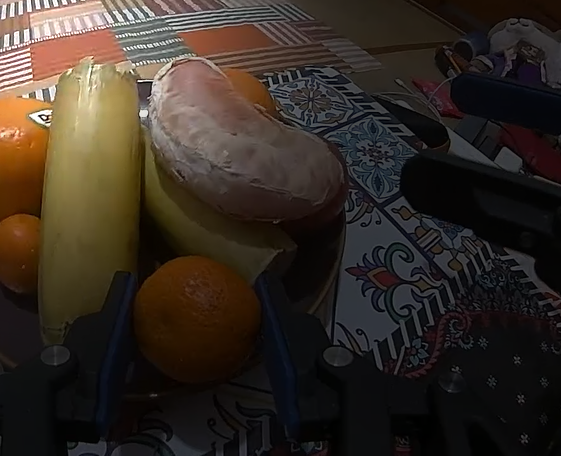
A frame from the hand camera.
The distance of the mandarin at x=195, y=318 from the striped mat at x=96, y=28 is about 32.9 in.
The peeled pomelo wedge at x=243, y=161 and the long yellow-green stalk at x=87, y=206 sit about 2.2 in from each other.
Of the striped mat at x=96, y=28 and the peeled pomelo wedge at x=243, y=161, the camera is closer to the peeled pomelo wedge.
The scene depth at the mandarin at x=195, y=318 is 3.9 in.
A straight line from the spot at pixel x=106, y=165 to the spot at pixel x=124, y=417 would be 3.9 in long.
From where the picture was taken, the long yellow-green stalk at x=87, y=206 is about 4.7 in away.
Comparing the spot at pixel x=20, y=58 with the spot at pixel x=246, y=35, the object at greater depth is the spot at pixel x=246, y=35.
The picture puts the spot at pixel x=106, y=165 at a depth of 5.0 in.
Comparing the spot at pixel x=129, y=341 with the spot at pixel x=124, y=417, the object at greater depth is the spot at pixel x=124, y=417.
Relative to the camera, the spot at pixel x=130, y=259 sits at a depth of 5.1 in.
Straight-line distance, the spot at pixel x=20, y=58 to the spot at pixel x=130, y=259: 28.5 in.
